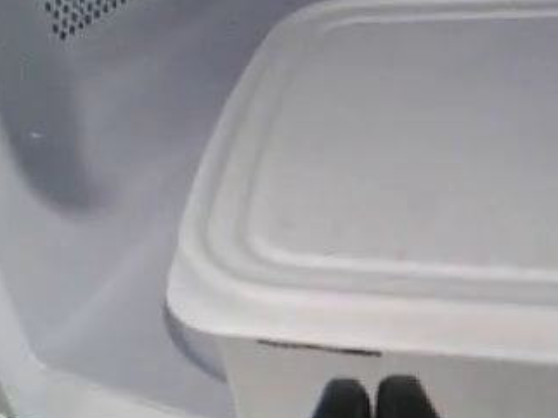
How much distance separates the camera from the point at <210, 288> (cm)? about 16 cm
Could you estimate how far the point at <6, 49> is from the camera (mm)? about 236 mm
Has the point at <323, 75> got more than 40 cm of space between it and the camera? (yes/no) no
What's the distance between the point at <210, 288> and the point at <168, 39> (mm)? about 175 mm
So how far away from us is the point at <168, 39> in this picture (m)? about 0.32 m
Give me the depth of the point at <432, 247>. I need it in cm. about 15 cm
